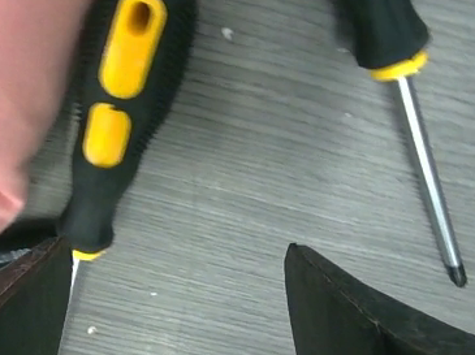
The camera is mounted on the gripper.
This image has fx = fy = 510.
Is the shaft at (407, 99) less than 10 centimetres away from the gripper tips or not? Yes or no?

Yes.

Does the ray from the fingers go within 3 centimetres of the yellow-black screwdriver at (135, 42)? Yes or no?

No.

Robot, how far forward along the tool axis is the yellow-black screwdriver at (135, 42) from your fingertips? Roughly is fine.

~3 centimetres.

